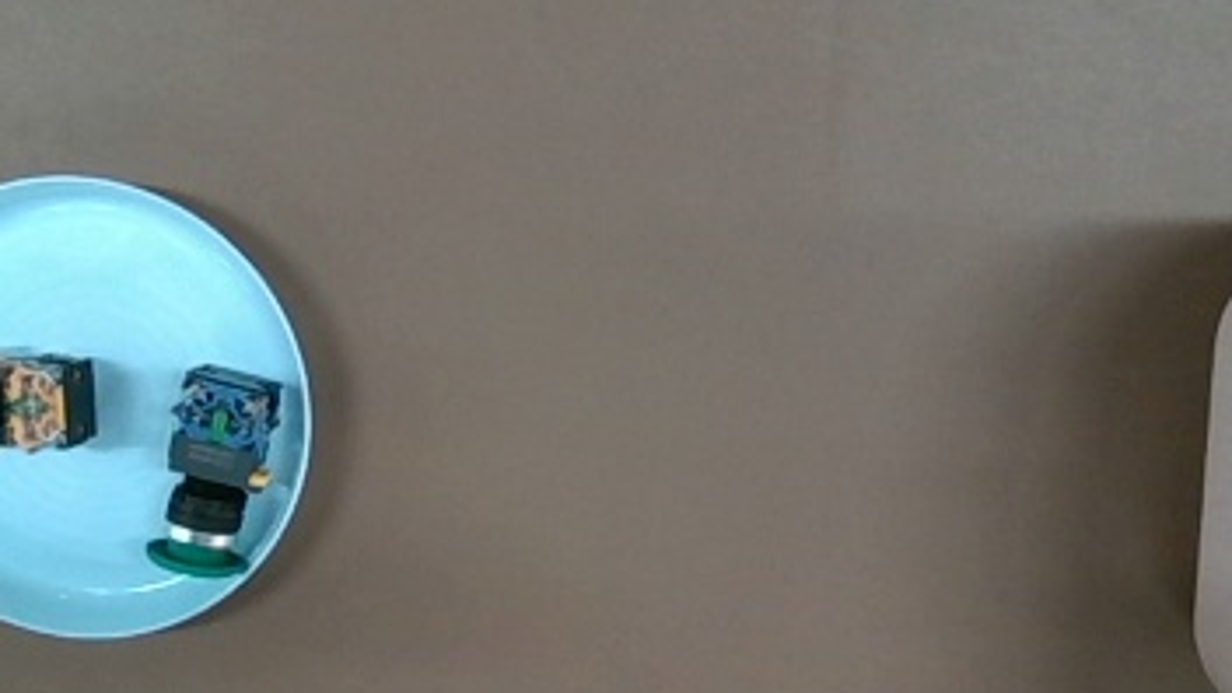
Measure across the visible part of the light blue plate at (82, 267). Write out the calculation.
Actual size ≈ 18.2 cm
Edge pixels: (78, 180), (78, 635)
Size in the image = 635 − 180 = 455 px
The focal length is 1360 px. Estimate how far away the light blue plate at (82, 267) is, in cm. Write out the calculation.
Distance = focal length × actual size / size in the image = 1360 × 18.2 / 455 = 54.4 cm
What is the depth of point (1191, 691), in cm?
54.6
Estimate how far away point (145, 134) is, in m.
0.529
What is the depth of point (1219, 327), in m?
0.513
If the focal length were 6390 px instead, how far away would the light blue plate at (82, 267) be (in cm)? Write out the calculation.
Distance = focal length × actual size / size in the image = 6390 × 18.2 / 455 = 255.6 cm
